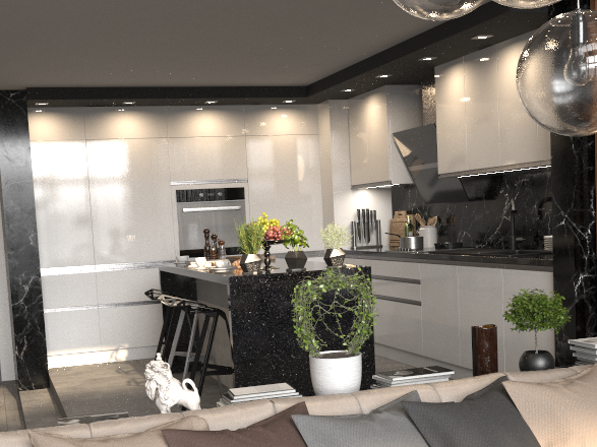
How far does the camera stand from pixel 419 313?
270 inches

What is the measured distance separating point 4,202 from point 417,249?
3452mm

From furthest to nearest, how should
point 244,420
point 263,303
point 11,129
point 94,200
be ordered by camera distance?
point 94,200
point 11,129
point 263,303
point 244,420

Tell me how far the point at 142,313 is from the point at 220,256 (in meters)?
1.45

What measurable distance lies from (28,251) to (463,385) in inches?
198

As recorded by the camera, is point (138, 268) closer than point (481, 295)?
No

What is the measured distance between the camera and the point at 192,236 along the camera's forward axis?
828cm

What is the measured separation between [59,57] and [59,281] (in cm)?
241

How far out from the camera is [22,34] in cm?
542

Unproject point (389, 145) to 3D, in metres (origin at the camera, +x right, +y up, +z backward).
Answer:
(0.77, 0.65, -7.69)

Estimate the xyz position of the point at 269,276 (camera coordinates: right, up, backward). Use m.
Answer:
(-0.17, -0.32, -5.23)

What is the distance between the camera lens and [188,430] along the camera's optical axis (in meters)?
2.86

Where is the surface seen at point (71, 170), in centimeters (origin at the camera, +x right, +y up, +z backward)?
(-201, 47, -794)

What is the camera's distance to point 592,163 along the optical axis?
503 centimetres

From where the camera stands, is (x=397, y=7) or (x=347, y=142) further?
(x=347, y=142)

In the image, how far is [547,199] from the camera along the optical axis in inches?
247

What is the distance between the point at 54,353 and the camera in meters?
7.86

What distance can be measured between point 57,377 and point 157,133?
2.38 metres

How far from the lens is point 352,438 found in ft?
9.55

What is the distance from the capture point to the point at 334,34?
5.94 metres

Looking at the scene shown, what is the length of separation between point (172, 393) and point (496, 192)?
13.6 ft

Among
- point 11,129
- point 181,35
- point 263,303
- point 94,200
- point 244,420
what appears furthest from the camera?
point 94,200

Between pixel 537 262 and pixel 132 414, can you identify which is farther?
pixel 132 414
